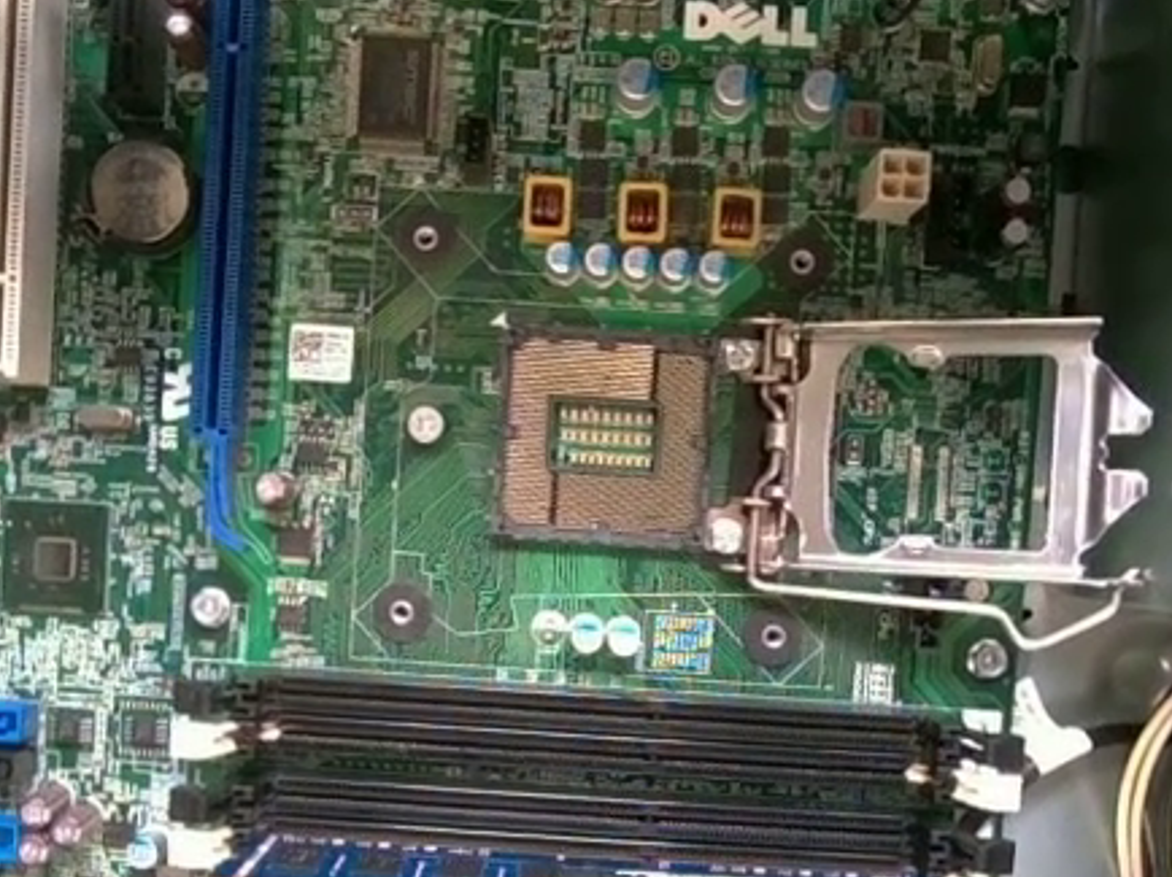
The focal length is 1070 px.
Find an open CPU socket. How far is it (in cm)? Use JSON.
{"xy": [606, 433], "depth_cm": 21.3}
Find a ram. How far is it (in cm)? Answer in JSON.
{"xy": [492, 872], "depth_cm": 20.0}
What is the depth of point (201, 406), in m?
0.21
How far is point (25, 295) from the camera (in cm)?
20.3
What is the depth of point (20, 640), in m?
0.22
